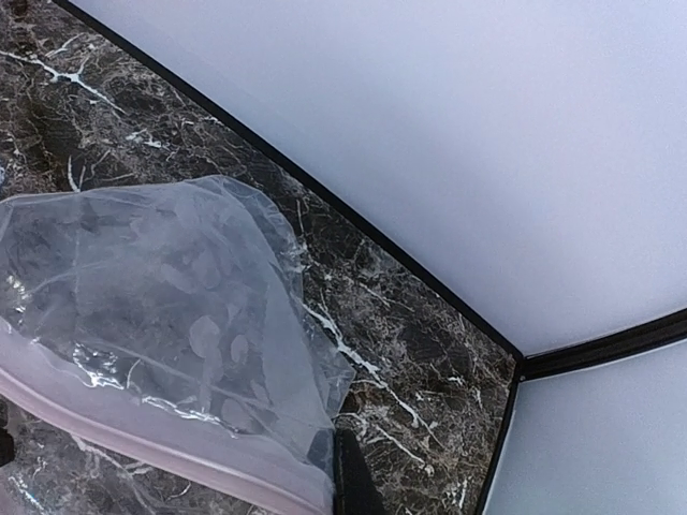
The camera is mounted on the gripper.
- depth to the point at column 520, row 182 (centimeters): 35.1
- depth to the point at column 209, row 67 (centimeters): 40.6
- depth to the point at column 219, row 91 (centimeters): 43.0
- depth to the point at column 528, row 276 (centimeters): 43.4
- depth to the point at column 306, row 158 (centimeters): 45.6
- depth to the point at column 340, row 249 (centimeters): 43.7
